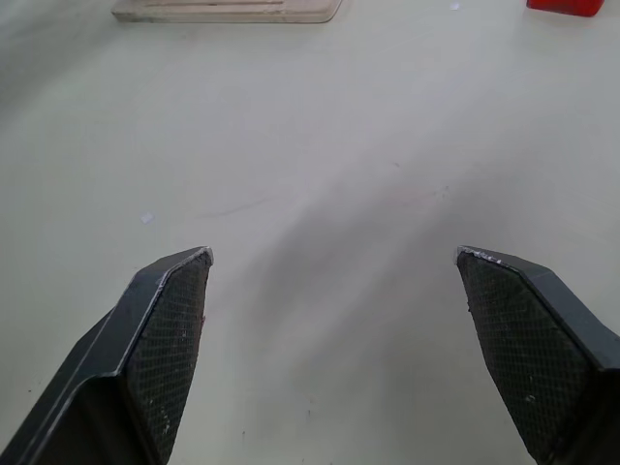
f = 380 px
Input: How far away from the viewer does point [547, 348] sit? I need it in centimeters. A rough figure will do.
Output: Approximately 6 cm.
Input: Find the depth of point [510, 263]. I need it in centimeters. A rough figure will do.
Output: Approximately 8 cm.
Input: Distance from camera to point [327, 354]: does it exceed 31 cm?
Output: No.
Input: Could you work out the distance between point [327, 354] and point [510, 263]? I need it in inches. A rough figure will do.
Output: Approximately 3 in.
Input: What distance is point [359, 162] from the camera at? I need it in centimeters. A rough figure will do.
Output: Approximately 16 cm.
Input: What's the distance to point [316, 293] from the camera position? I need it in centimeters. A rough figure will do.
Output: Approximately 14 cm.
